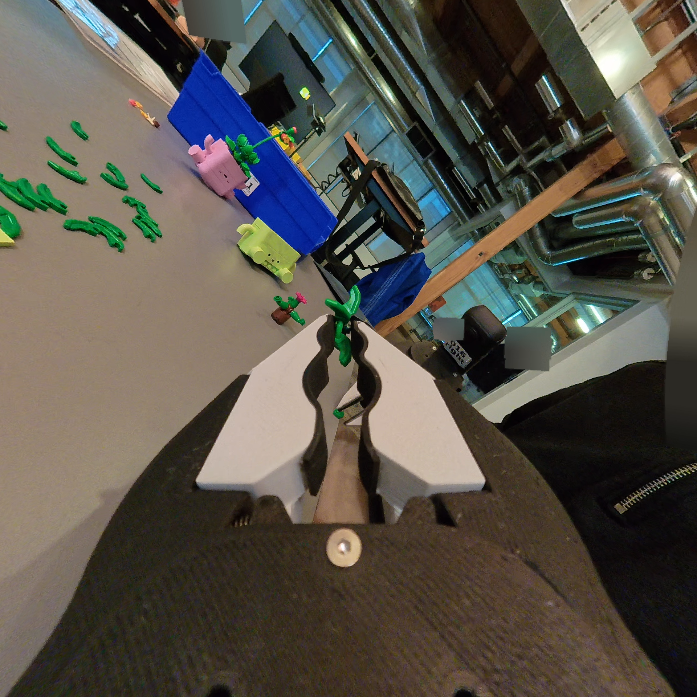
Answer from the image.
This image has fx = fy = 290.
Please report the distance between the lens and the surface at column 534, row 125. Approx. 344.4 cm
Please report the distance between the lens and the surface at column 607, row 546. Approx. 20.1 cm
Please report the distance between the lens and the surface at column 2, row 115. Approx. 17.1 cm
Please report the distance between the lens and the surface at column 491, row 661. Approx. 3.9 cm
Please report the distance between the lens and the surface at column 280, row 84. Approx. 179.8 cm
